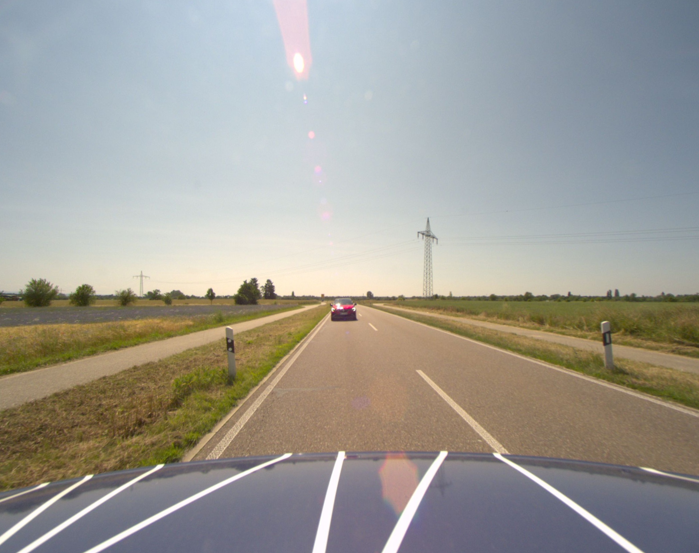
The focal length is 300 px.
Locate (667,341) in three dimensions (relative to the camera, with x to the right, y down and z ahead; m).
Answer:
(11.15, 2.30, 10.73)

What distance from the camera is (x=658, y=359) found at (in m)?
9.13

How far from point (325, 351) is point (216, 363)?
319 cm

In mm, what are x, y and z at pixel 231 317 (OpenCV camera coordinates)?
(-9545, 3365, 24045)

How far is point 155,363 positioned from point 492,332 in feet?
45.7

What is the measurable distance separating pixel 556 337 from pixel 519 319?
240 inches

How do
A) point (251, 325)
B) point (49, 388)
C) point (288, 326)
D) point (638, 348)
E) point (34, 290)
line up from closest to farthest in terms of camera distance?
point (49, 388), point (638, 348), point (288, 326), point (251, 325), point (34, 290)

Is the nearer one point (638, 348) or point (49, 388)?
point (49, 388)

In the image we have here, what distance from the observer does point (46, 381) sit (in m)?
6.64

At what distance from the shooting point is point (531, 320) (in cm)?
1907

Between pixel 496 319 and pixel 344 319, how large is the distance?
11.0 meters

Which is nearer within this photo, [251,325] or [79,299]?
[251,325]

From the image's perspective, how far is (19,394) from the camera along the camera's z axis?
566cm

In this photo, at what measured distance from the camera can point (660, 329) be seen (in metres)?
11.5

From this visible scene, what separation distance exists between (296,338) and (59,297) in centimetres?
7504

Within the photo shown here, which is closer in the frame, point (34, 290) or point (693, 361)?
point (693, 361)

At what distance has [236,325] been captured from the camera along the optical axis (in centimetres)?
2126

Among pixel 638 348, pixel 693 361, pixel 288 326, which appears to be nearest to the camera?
pixel 693 361

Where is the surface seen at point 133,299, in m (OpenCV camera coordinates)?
(-49.41, 5.36, 67.55)

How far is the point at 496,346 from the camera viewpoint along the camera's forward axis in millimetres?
9548

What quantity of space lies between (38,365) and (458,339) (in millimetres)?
12978

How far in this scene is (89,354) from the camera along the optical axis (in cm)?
930

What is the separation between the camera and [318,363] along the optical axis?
24.9ft
